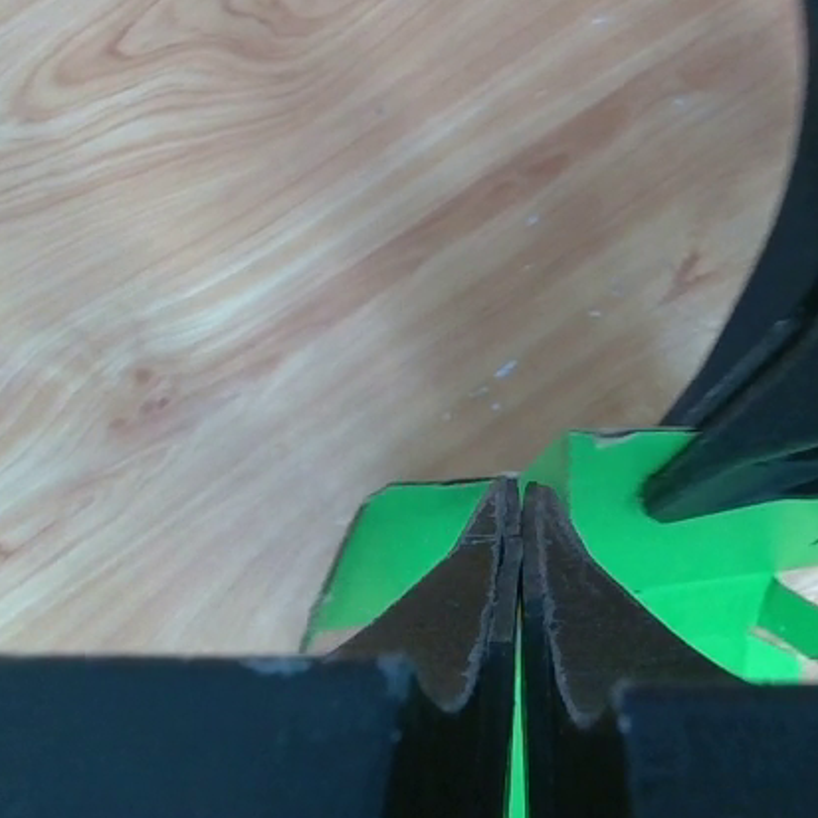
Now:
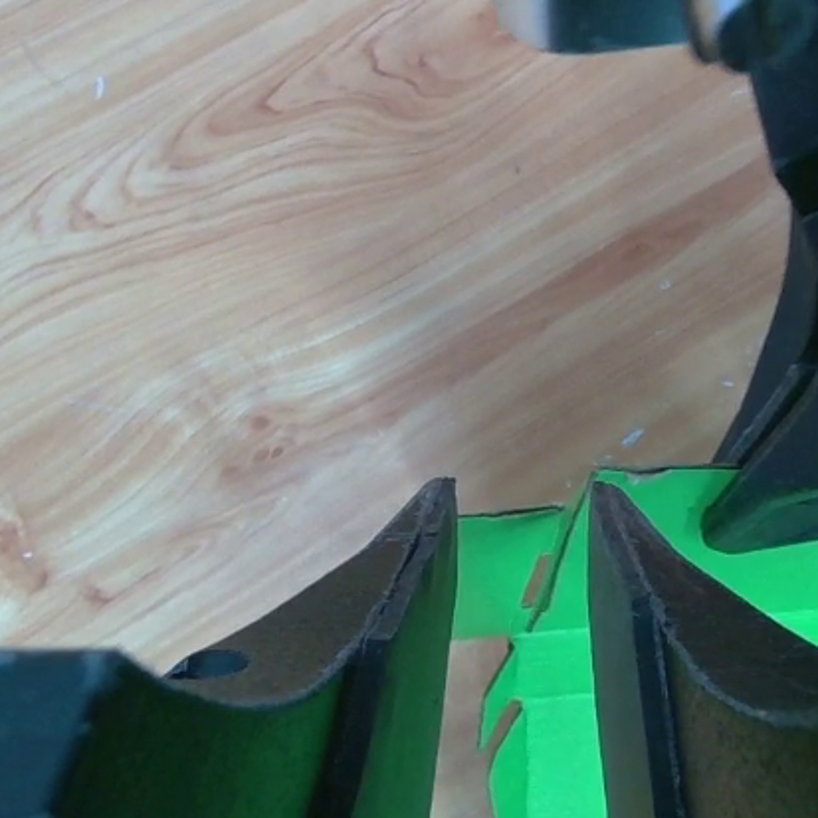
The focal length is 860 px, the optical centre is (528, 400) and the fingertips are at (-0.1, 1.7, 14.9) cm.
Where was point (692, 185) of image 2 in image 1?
[555, 117]
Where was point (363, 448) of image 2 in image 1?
[246, 394]
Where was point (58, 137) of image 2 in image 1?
out of view
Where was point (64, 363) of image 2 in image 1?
out of view
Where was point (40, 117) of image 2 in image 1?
out of view
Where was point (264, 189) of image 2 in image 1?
[122, 139]
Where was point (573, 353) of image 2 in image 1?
[445, 291]
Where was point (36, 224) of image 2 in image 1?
out of view
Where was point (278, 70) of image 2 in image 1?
[125, 12]
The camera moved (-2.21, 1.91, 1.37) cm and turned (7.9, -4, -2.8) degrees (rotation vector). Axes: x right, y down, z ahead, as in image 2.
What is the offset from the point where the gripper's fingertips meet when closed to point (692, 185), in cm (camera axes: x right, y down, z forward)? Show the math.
In image 1: (555, 117)
Lens distortion: small
Corrected for the turn = (555, 117) rotated by (-7.9, 4, 2.8) degrees = (624, 245)
Disparity in x = 624 - 692 = -68 px
Pixels from centre = 624 - 528 = 96 px
Depth = (focal length * move right - pixels from centre * move ahead) / disparity = (860 * (-2.21) - 96 * 1.37) / (-68) = (-1900.6 - 131.52) / (-68) = -2032.12 / (-68) = 29.9 cm
Right of the camera = (x - centre x) * depth / focal length = (692 - 528) * 29.9 / 860 = 5.7 cm
Down from the camera = (y - centre y) * depth / focal length = (185 - 400) * 29.9 / 860 = -7.5 cm
From the fingertips = (right, down, depth) - fingertips = (5.7, -7.5, 29.9) - (-0.1, 1.7, 14.9) = (5.8, -9.2, 15.0) cm
Between the fingers? no
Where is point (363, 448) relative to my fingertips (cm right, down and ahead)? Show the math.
In image 1: (246, 394)
Lens distortion: small
Corrected for the turn = (246, 394) rotated by (-7.9, 4, 2.8) degrees = (307, 500)
Disparity in x = 307 - 363 = -56 px
Pixels from centre = 307 - 528 = -221 px
Depth = (focal length * move right - pixels from centre * move ahead) / disparity = (860 * (-2.21) - (-221) * 1.37) / (-56) = (-1900.6 - (-302.77)) / (-56) = -1597.83 / (-56) = 28.5 cm
Right of the camera = (x - centre x) * depth / focal length = (363 - 528) * 28.5 / 860 = -5.5 cm
Down from the camera = (y - centre y) * depth / focal length = (448 - 400) * 28.5 / 860 = 1.6 cm
From the fingertips = (right, down, depth) - fingertips = (-5.5, 1.6, 28.5) - (-0.1, 1.7, 14.9) = (-5.4, -0.1, 13.6) cm
Between the fingers? no
